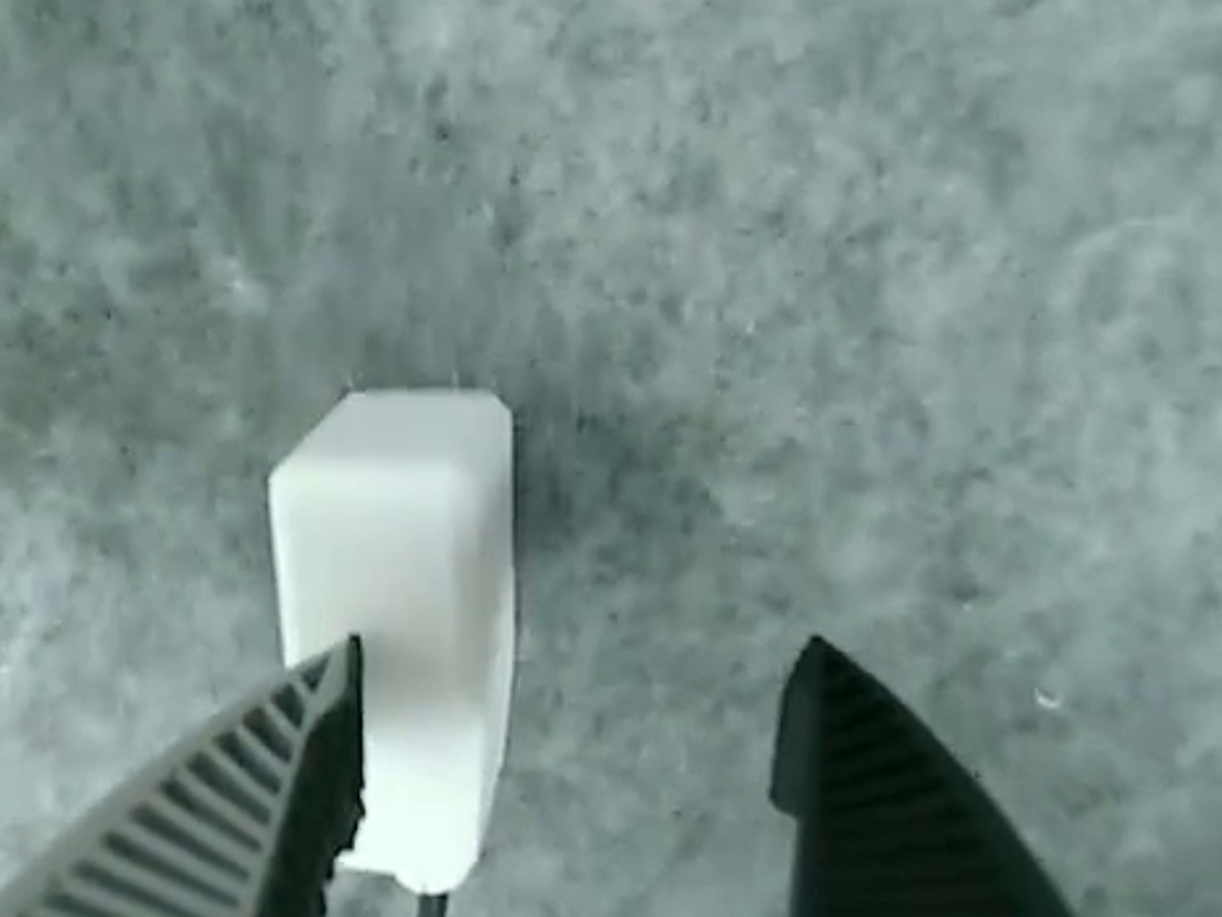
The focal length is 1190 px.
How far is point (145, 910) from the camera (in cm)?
8.6
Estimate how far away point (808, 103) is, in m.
0.119
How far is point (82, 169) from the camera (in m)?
0.125
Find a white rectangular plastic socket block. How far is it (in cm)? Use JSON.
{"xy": [395, 495], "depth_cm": 10.9}
